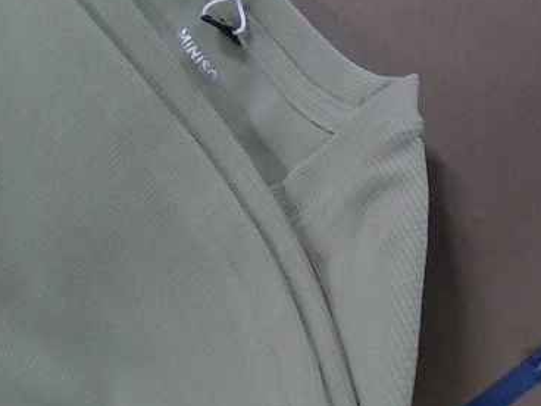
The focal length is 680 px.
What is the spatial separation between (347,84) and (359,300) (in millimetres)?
96

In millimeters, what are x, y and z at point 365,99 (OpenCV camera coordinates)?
(37, -40, 268)

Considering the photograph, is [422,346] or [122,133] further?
[122,133]

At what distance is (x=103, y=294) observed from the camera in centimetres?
28.9

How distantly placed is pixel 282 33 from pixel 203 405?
15.2cm

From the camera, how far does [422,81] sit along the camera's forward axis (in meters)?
0.27

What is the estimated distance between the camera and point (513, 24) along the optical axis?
0.857 feet

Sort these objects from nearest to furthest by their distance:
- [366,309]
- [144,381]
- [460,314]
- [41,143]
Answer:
[366,309] → [460,314] → [144,381] → [41,143]

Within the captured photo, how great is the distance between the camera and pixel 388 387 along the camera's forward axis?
7.15 inches

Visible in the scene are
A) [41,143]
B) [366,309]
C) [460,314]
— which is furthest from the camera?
[41,143]

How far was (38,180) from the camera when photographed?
0.30 metres

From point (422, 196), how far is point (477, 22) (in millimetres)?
87

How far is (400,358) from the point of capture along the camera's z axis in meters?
0.19

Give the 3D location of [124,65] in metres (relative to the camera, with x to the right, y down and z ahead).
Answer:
(-0.060, -0.057, 0.298)

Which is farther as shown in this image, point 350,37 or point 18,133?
point 18,133

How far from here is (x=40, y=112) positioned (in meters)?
0.31

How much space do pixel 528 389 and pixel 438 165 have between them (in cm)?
9.2

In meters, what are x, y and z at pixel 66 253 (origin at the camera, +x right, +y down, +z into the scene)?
(-0.084, 0.022, 0.295)

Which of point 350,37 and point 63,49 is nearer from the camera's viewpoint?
point 350,37

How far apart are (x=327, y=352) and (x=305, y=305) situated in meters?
0.02

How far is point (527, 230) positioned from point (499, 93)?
54mm

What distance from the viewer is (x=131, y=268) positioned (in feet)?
0.94

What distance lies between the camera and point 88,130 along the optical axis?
0.977 feet
